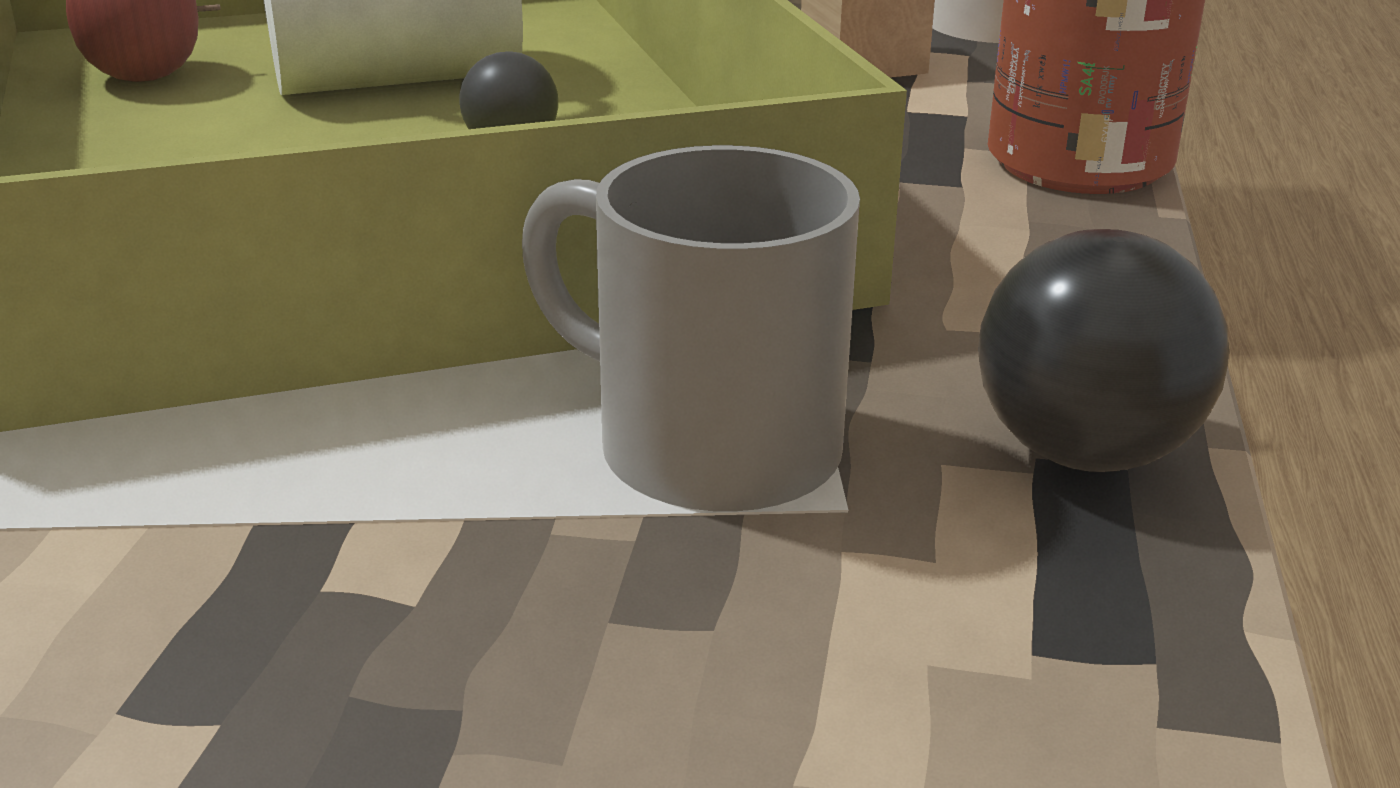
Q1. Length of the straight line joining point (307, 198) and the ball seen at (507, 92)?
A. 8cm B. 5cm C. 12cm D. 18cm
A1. D.

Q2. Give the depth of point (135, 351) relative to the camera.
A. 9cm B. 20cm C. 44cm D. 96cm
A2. C.

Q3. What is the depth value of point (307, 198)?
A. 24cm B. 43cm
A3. B.

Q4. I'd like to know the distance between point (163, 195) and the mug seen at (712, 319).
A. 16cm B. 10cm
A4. A.

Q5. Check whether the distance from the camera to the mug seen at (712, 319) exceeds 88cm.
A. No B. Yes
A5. A.

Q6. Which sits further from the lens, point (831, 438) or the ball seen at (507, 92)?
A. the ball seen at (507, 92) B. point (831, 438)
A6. A.

